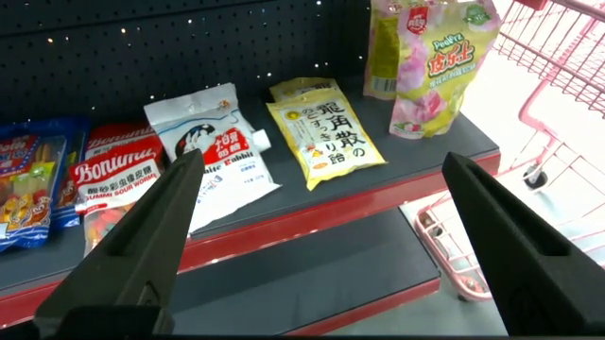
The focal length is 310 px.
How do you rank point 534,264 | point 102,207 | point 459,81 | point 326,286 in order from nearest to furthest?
point 534,264 → point 102,207 → point 459,81 → point 326,286

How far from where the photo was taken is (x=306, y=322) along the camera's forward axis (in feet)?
2.28

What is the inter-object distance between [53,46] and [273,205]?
38.2cm

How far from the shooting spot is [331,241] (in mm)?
813

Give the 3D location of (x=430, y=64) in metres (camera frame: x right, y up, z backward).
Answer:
(0.184, 0.157, -0.442)

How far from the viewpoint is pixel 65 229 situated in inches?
15.72

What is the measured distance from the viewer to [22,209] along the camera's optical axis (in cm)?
38.4

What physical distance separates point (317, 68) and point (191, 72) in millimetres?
235

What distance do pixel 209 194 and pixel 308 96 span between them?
25.2cm

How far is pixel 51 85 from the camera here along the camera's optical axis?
0.47 meters

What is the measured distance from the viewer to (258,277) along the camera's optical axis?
749mm

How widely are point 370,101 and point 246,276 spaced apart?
49.3cm

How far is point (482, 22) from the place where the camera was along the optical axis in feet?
1.46

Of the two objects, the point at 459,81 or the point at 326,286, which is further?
the point at 326,286

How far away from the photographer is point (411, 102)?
0.48 meters

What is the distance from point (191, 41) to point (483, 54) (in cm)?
45.0

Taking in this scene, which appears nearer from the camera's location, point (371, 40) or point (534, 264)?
point (534, 264)

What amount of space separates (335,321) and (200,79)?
0.60 m

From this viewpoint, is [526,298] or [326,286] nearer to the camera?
[526,298]

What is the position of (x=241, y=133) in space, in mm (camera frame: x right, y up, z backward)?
(-89, 60, -457)

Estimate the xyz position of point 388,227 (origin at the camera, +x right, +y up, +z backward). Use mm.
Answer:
(236, -142, -840)

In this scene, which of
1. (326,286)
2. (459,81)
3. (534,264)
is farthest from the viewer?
(326,286)

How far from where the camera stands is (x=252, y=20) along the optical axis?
503mm
